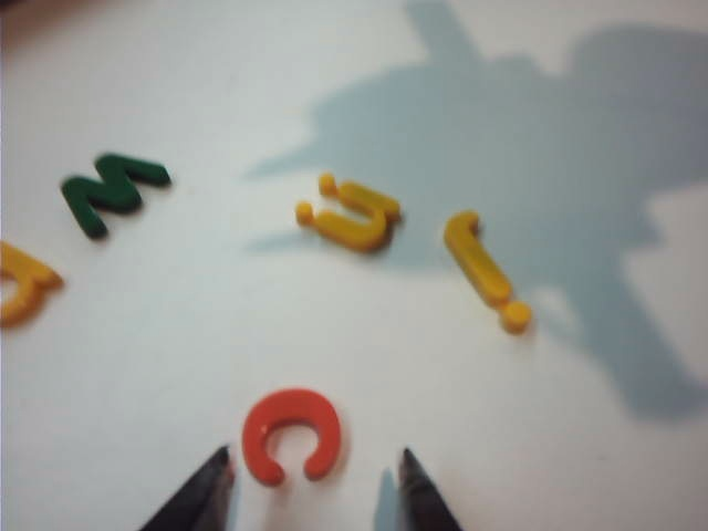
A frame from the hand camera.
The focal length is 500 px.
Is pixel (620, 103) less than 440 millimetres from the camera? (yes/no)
Yes.

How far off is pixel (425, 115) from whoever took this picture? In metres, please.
0.189 metres.

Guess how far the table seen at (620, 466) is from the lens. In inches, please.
4.8 inches.

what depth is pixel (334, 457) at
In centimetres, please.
11.9 centimetres.

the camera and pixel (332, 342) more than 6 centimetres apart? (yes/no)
Yes.

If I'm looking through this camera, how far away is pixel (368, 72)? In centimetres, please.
20.2 centimetres.

